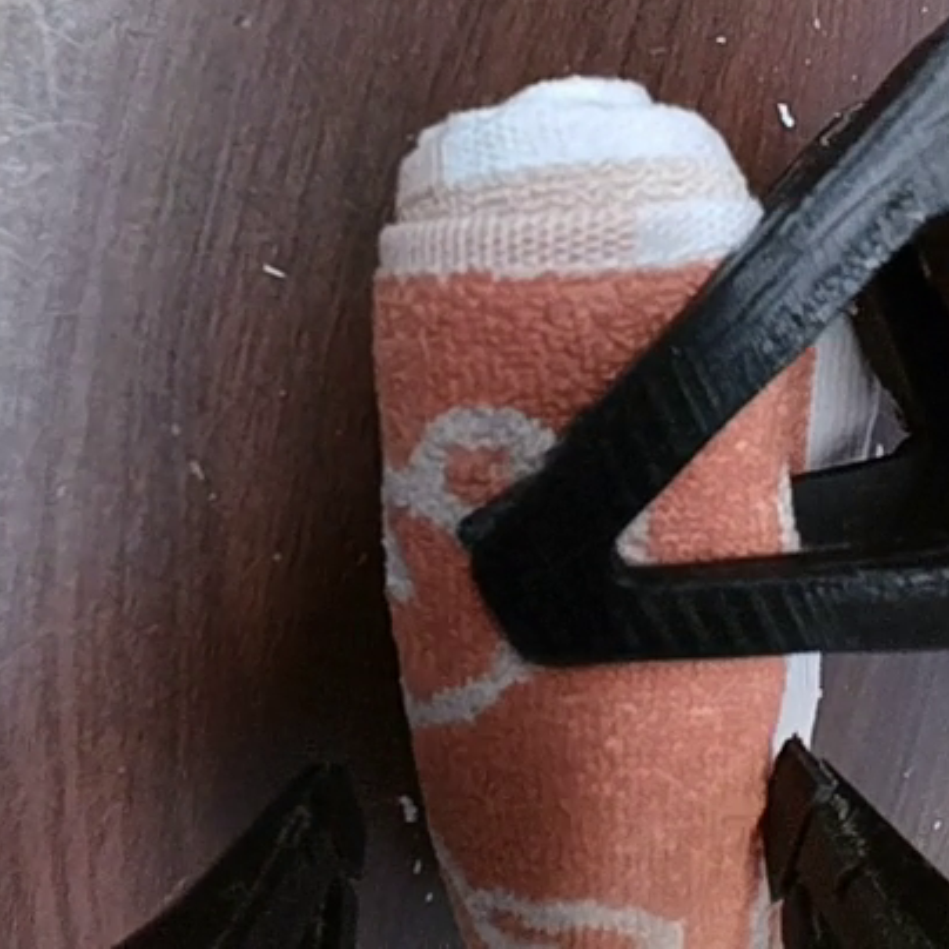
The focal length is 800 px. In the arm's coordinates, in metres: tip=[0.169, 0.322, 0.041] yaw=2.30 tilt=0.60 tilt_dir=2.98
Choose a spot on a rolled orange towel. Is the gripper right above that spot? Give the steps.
Rolled orange towel: at (579, 762)
Going straight down, the gripper lands at: (567, 807)
Gap right in the image ≈ -0.004 m
Gap up in the image ≈ 0.014 m
Image right, in the arm's axes = (cos(yaw), sin(yaw)) = (cos(2.30), sin(2.30)) = (-0.666, 0.746)
Image up, in the arm's axes = (-sin(yaw), cos(yaw)) = (-0.746, -0.666)
Move = gap right · image right + gap up · image up = -0.004 · (-0.666, 0.746) + 0.014 · (-0.746, -0.666) = (-0.008, -0.012) m
Target = tip + move = (0.169, 0.322) + (-0.008, -0.012) = (0.161, 0.310) m
Length of the move = √((-0.008)² + (-0.012)²) = 0.014 m
Lined up (within 0.02 m)? 0.014 < 0.02, so yes
